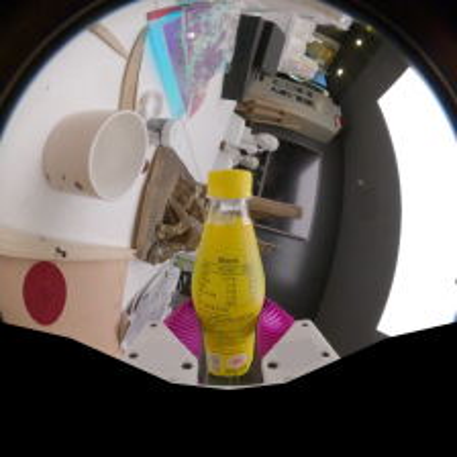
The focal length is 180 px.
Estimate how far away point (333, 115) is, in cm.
225.6
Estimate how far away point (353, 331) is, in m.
1.478
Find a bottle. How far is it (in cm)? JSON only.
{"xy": [227, 276], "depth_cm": 10.5}
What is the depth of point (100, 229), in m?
0.232
